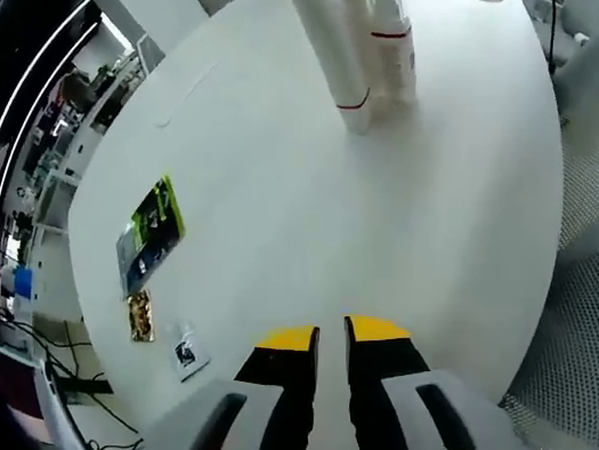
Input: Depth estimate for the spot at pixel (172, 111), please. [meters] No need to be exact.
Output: 0.40 metres.
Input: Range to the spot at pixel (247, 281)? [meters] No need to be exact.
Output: 0.20 metres.
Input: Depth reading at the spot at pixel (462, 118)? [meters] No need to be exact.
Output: 0.17 metres.
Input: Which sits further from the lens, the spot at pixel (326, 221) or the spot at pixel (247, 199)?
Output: The spot at pixel (247, 199).
